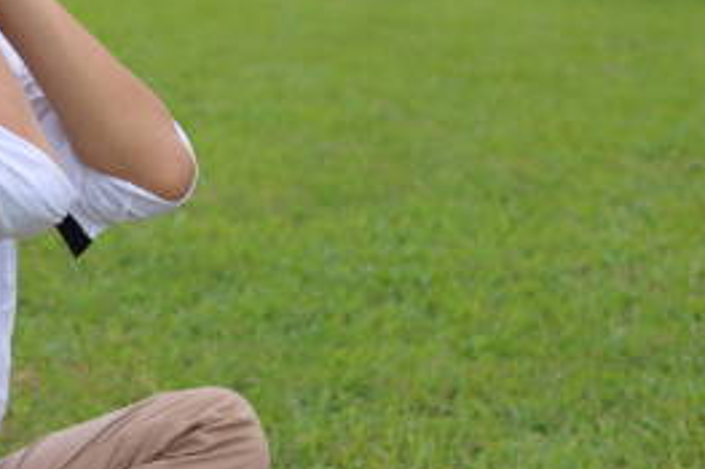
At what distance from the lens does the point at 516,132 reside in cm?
739

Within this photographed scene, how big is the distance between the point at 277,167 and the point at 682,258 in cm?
170

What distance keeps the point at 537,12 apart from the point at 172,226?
21.0 feet

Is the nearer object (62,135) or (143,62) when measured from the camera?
(62,135)

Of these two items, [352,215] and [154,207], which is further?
[352,215]

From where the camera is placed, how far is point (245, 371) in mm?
4307

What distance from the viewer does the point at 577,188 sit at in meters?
6.40

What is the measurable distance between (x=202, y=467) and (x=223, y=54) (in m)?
6.54

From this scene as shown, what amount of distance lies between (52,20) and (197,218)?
3474 millimetres

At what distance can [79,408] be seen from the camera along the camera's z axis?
3.98 metres

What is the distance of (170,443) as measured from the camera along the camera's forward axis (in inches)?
99.7

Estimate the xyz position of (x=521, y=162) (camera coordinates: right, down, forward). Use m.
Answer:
(0.67, -0.29, 6.81)

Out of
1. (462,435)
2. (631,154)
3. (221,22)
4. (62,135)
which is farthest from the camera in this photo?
(221,22)

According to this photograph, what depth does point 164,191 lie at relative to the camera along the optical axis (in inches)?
92.8

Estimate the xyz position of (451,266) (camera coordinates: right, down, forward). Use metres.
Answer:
(0.30, 0.10, 5.26)

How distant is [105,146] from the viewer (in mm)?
2295

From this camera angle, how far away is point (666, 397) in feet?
14.0

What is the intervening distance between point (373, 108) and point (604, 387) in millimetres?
3591

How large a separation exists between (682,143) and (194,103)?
2139mm

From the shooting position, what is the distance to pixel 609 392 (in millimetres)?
4292

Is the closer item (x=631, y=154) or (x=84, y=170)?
(x=84, y=170)

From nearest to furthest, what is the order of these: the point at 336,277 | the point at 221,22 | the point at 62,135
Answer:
the point at 62,135 → the point at 336,277 → the point at 221,22

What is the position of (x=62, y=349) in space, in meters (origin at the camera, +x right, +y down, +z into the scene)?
(-0.76, 0.30, 4.36)
